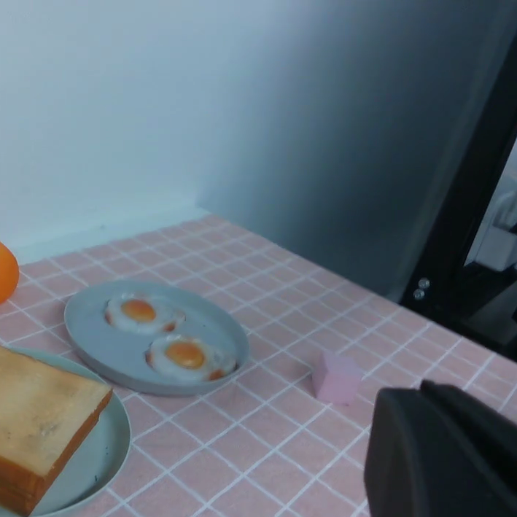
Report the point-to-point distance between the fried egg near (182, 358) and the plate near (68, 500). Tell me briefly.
Looks like 0.202 metres.

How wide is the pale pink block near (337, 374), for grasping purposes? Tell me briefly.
My estimate is 0.043 metres.

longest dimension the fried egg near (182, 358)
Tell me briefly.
Best guess, 0.079 metres.

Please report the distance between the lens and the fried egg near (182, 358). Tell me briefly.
I'd estimate 0.621 metres.

